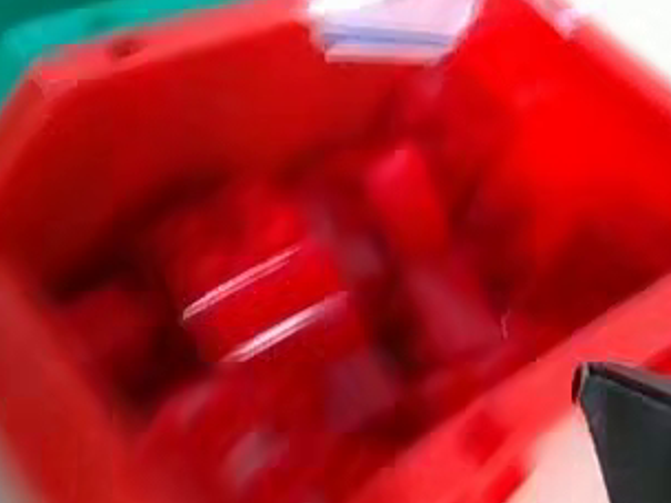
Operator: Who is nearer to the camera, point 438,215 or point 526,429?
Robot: Point 526,429, it seems.
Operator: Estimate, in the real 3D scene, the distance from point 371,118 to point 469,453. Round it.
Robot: About 13 centimetres.
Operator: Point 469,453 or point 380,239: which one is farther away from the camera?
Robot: Point 380,239 is the farther one.
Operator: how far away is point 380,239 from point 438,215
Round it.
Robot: Straight line: 2 centimetres.
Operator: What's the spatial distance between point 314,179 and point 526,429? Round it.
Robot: About 11 centimetres.
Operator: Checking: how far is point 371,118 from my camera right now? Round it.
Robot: About 25 centimetres.
